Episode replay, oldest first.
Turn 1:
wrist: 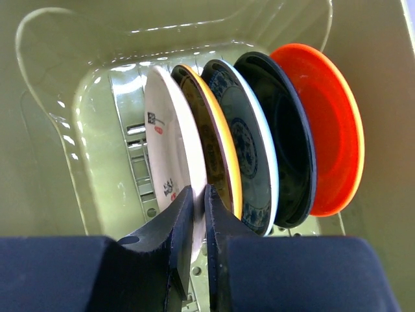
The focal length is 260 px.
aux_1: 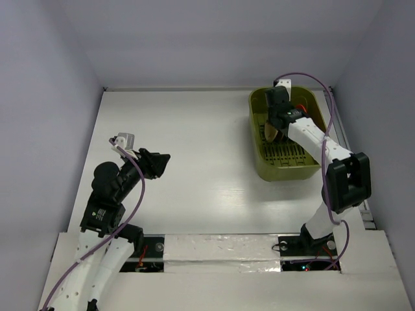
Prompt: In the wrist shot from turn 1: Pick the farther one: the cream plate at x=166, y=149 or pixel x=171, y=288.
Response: cream plate at x=166, y=149

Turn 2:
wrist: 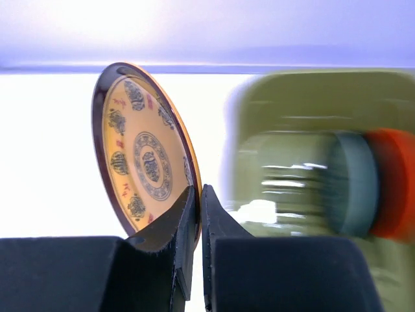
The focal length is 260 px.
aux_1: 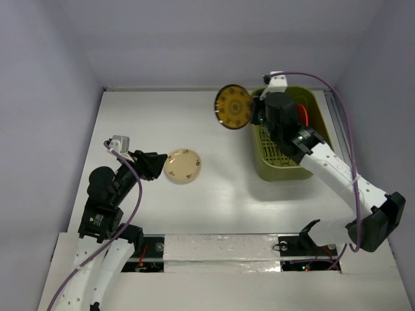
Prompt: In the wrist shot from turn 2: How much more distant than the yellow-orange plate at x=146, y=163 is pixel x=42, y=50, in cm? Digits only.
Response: 43.6

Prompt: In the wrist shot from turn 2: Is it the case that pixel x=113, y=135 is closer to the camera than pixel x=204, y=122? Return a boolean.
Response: true

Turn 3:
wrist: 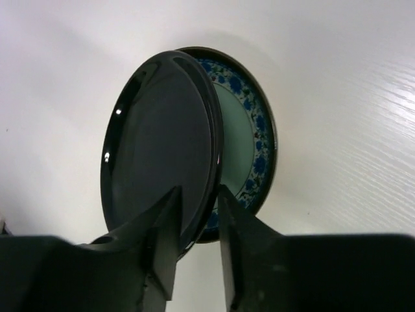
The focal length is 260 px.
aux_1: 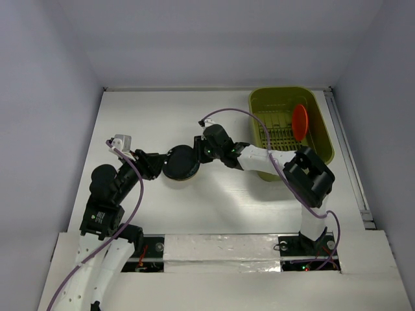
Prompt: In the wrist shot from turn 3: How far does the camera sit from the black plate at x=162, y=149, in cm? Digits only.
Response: 17.9

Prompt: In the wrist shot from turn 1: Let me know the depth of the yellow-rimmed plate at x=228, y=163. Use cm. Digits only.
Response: 14.7

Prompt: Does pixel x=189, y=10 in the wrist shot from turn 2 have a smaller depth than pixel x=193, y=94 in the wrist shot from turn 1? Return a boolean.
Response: false

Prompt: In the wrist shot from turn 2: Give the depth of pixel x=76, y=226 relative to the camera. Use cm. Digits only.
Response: 47.4

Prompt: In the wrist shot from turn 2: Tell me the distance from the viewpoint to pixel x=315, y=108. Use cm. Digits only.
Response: 40.8

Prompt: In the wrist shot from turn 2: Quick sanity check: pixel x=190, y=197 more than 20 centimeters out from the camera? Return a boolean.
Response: false

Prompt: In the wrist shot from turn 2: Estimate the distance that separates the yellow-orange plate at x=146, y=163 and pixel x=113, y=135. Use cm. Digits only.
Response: 4.5

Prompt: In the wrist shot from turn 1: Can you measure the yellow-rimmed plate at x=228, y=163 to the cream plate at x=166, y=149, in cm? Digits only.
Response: 8.8

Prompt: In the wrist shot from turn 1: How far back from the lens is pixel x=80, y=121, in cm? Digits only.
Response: 25.8

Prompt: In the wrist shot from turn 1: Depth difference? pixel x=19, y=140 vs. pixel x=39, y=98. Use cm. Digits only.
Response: 7.4

